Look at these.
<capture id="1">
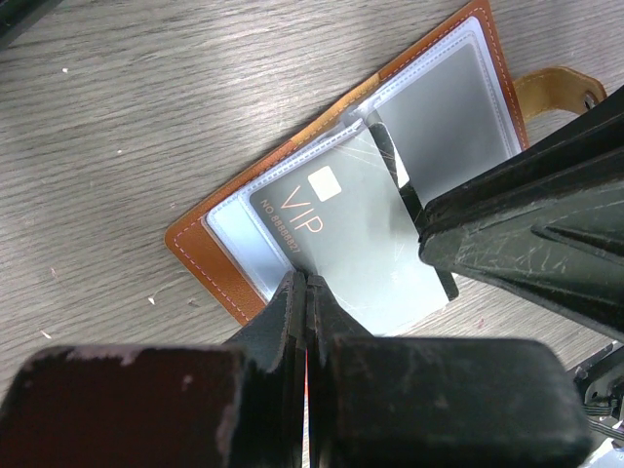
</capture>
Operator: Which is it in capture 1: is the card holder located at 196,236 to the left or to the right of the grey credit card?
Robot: left
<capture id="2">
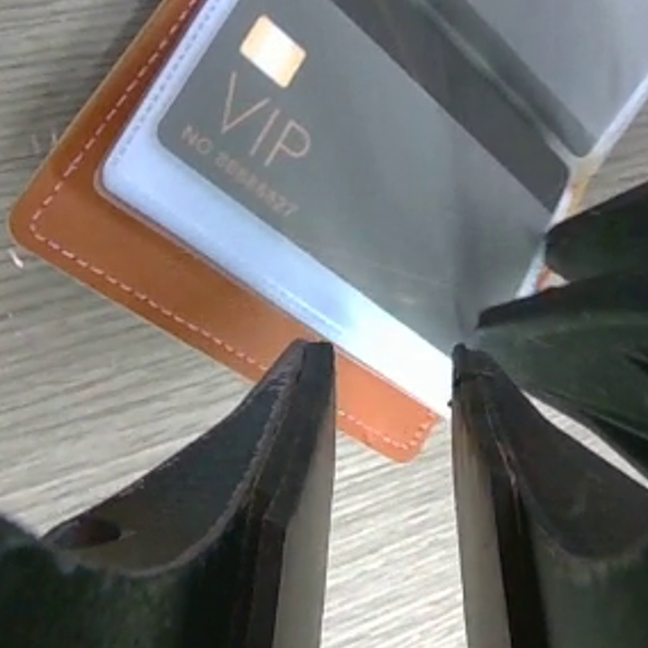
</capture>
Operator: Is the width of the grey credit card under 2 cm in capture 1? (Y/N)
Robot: N
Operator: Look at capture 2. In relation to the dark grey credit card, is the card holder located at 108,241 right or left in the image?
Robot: left
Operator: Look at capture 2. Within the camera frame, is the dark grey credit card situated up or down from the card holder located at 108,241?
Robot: up
